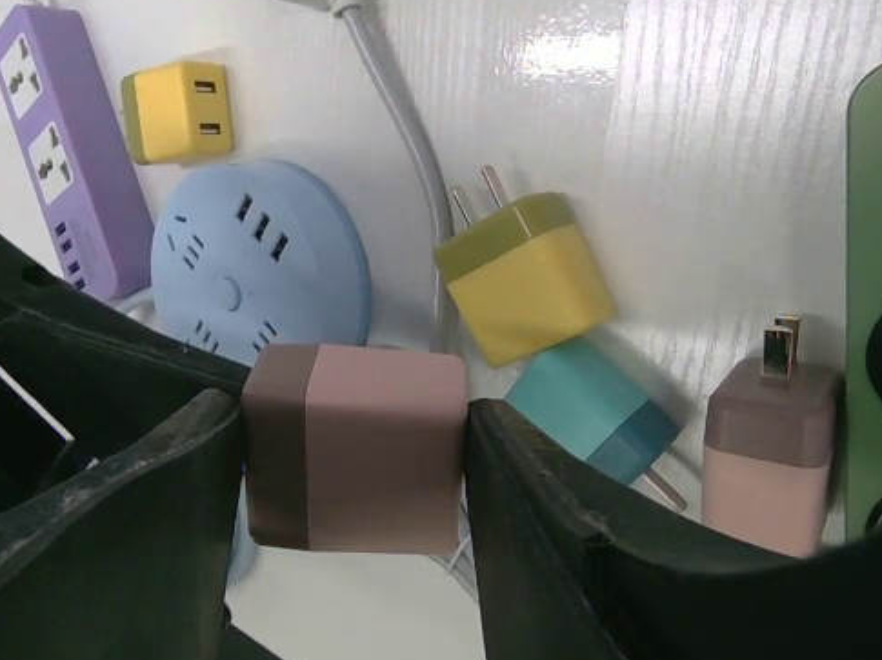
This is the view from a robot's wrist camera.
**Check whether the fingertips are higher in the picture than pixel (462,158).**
no

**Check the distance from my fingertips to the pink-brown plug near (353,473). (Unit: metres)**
around 0.015 metres

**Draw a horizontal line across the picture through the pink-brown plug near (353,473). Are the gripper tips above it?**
yes

